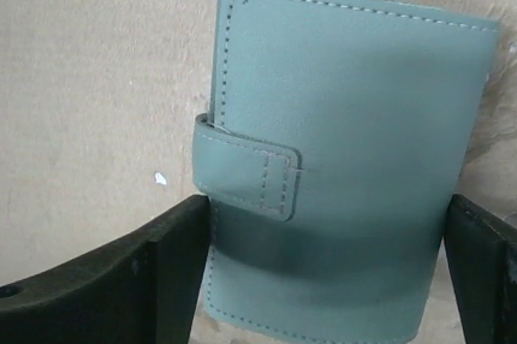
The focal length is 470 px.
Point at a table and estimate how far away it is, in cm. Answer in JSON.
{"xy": [82, 5], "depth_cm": 16.8}
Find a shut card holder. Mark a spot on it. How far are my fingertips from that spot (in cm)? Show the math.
Where the fingertips would meet: pixel (326, 205), depth ≈ 15.0 cm
Shut card holder: pixel (334, 101), depth ≈ 12.5 cm
Forward = object depth - fingertip depth = 12.5 - 15.0 = -2.5 cm
Right of the fingertips ≈ 0.2 cm
Down from the fingertips ≈ -3.0 cm
Total distance = √(forward² + right² + down²) = √((-2.5)² + 0.2² + (-3.0)²) = 3.9 cm
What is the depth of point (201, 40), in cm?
16.0
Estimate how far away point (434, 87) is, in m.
0.122
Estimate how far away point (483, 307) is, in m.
0.116
